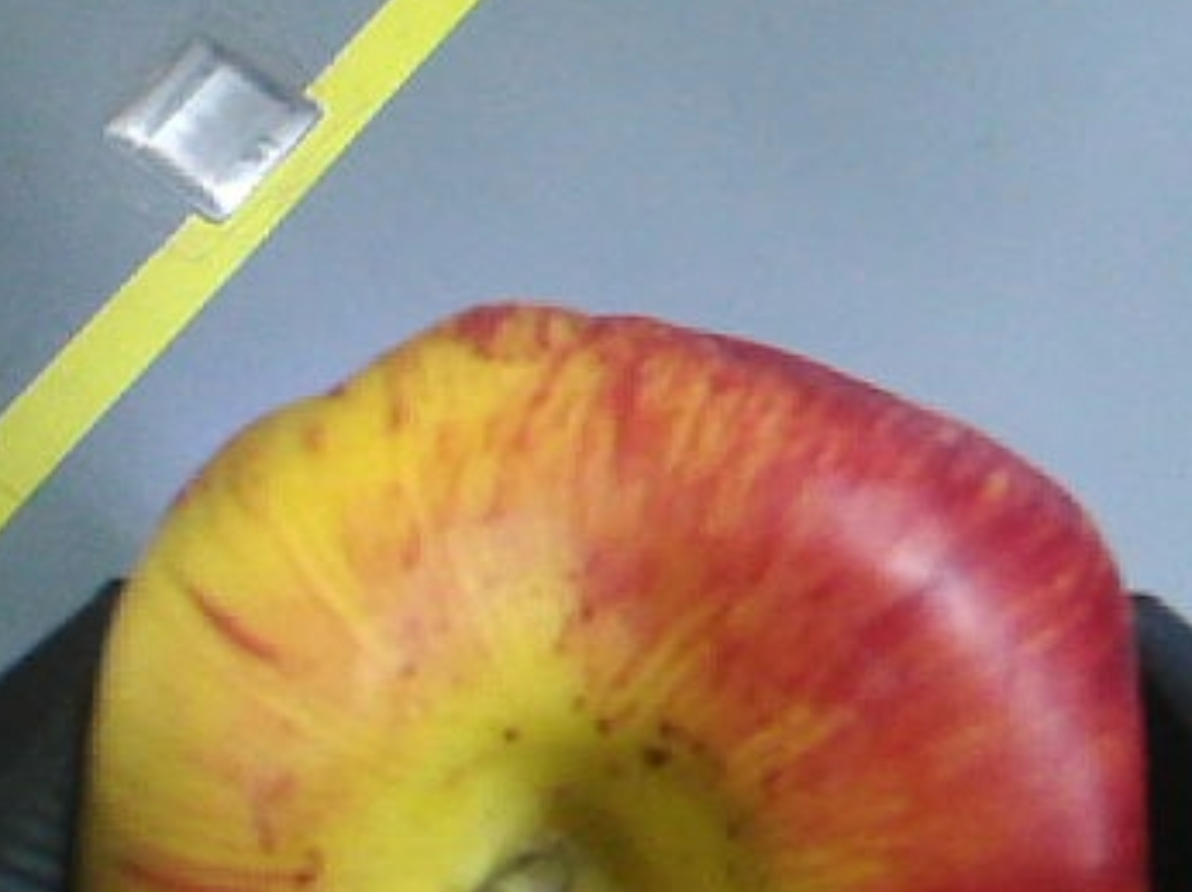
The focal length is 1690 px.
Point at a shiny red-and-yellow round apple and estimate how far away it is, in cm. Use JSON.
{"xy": [614, 721], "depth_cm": 9.6}
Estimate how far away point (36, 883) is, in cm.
9.2
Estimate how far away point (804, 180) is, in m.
1.230
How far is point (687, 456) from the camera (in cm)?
10.0
